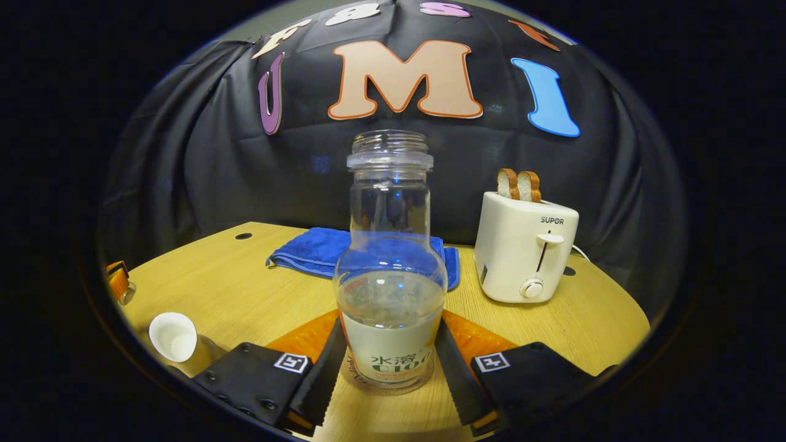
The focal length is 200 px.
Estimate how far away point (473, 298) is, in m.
0.262
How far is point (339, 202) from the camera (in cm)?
50.5
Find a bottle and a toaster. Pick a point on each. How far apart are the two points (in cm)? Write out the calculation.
Bottle: pixel (391, 274), depth ~ 8.7 cm
Toaster: pixel (525, 229), depth ~ 19.9 cm
Offset across the image ~ 16.1 cm
Depth offset = 19.9 - 8.7 = 11.2 cm
Distance = sqrt(offset across the image**2 + depth offset**2) = sqrt(16.1**2 + 11.2**2) = 19.6 cm
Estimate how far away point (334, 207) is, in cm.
51.4
